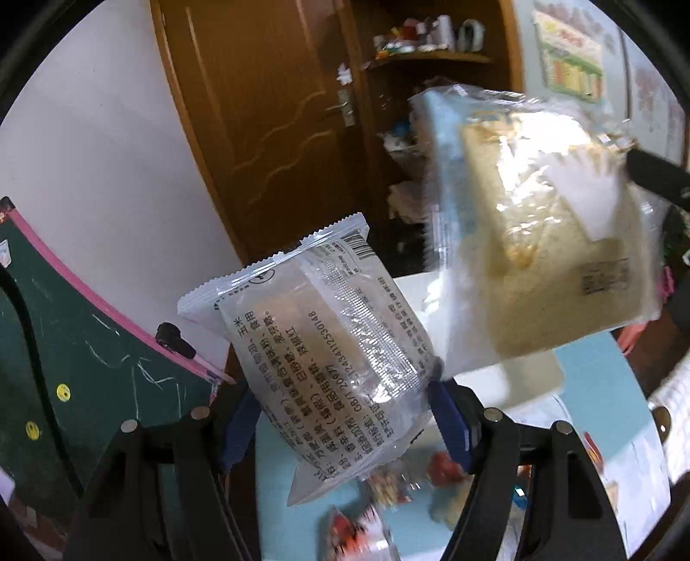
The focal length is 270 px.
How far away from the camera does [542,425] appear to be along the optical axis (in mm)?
259

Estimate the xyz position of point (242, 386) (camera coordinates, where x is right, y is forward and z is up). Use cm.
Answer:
(-3.7, 8.8, -3.4)

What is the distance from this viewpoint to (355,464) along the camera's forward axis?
8.4 centimetres

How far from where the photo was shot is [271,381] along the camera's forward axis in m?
0.088

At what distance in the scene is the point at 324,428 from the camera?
0.281 ft

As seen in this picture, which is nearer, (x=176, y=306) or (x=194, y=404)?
(x=194, y=404)

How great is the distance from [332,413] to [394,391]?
0.024m

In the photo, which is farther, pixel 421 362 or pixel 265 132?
pixel 265 132

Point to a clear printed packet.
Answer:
[327, 358]

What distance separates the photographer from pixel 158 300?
77.4 cm

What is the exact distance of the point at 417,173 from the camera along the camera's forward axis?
0.808 meters

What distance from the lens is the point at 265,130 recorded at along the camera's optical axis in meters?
1.074

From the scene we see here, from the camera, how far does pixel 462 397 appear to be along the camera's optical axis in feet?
0.271

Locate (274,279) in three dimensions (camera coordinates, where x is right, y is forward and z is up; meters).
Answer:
(-0.026, 0.098, 0.005)

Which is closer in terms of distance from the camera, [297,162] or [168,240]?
[168,240]

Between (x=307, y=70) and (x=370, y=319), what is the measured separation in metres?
1.291

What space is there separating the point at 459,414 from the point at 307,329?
61mm

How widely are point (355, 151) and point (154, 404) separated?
129.6 cm
